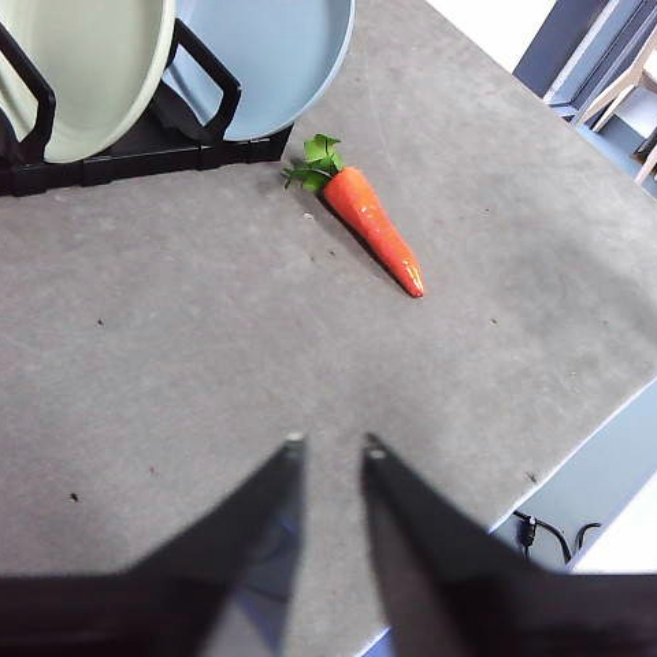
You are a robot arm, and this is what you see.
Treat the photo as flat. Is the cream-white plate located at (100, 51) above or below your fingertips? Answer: In the photo, the cream-white plate located at (100, 51) is above the fingertips.
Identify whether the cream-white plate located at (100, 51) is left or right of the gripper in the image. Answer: From what I can see, left.
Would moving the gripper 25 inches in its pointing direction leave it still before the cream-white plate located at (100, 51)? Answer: no
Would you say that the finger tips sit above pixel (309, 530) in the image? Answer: Yes.
